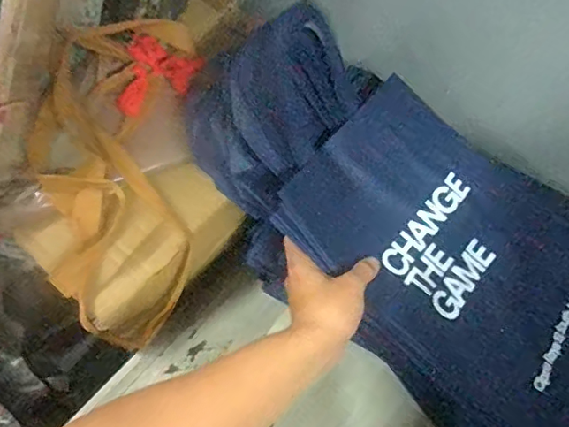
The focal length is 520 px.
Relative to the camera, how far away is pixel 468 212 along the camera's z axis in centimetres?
59.2

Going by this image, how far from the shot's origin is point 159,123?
0.606 metres

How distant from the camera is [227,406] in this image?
39.0 centimetres

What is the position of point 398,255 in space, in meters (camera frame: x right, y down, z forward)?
(0.115, 0.044, 0.551)

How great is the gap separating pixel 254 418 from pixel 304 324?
0.088 meters

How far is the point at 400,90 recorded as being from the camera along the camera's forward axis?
61.1 centimetres

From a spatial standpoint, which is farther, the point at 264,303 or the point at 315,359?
the point at 264,303

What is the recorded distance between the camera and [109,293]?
52.5 cm

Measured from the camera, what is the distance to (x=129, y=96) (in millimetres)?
595

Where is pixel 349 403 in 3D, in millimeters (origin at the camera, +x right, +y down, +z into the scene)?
(75, 225, 627)

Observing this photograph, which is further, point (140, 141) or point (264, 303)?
point (264, 303)

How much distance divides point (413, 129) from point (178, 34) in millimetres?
304

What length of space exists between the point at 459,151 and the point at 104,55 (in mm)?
425

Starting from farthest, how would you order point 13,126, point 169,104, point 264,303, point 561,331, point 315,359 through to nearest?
point 264,303 > point 169,104 > point 561,331 > point 13,126 > point 315,359

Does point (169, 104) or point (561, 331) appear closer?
point (561, 331)

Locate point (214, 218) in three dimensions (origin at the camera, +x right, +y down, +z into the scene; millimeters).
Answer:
(-81, 6, 589)

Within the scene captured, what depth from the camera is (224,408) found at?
0.389 meters

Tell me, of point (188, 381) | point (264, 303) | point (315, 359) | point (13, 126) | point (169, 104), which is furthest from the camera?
point (264, 303)

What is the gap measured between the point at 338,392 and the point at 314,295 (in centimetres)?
22.1

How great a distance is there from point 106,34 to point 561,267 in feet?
1.876

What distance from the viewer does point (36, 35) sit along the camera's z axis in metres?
0.449

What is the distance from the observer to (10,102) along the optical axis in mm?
478

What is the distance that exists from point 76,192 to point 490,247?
44.9 cm
